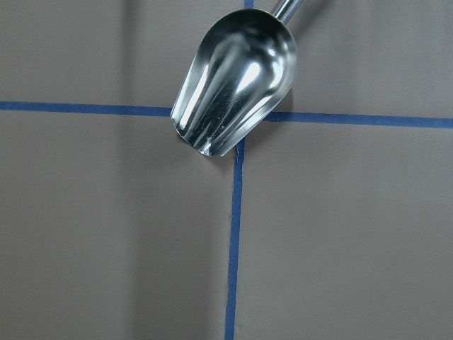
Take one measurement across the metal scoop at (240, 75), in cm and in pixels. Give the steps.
Real span ≈ 14.7 cm
Endpoints: (205, 155), (268, 13)
Span in pixels = √((268 - 205)² + (155 - 13)²) = 155 px
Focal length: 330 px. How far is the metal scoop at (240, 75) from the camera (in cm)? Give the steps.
Depth = focal length · real span / span in pixels = 330 · 14.7 / 155 = 31.3 cm
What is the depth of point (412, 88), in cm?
33.3
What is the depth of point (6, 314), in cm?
37.2
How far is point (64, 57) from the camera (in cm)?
36.7
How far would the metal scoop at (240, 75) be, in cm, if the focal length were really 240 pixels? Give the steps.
Depth = focal length · real span / span in pixels = 240 · 14.7 / 155 = 22.8 cm
